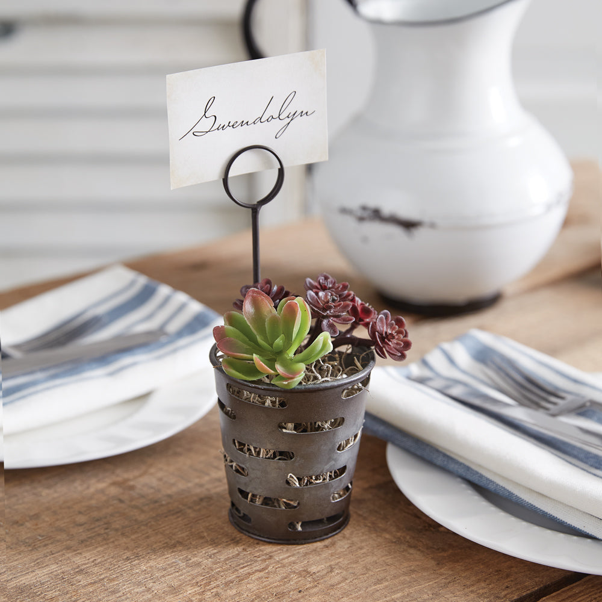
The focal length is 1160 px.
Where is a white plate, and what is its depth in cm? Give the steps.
Position in the image: (114, 427)
Endpoints: (4, 463), (214, 394)
Apparent size = √((214 - 4)² + (463 - 394)²) = 221 px
True size ≈ 11.1 cm
Distance from the camera = focal length · true size / apparent size = 1160 · 11.1 / 221 = 58.3 cm
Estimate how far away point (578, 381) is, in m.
0.595
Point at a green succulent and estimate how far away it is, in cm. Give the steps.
Position in the image: (268, 340)
Endpoints: (213, 335), (331, 344)
Apparent size = √((331 - 213)² + (344 - 335)²) = 118 px
True size ≈ 4.8 cm
Distance from the camera = focal length · true size / apparent size = 1160 · 4.8 / 118 = 47.2 cm
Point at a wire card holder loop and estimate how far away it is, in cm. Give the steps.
Position in the image: (256, 204)
Endpoints: (254, 144), (254, 283)
Apparent size = 283 - 144 = 139 px
True size ≈ 6.1 cm
Distance from the camera = focal length · true size / apparent size = 1160 · 6.1 / 139 = 50.9 cm
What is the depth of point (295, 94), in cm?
49.5
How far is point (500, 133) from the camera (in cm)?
70.3
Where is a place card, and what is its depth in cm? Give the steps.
Position in the image: (246, 115)
Endpoints: (169, 139), (325, 93)
Apparent size = √((325 - 169)² + (139 - 93)²) = 163 px
True size ≈ 6.9 cm
Distance from the camera = focal length · true size / apparent size = 1160 · 6.9 / 163 = 49.1 cm
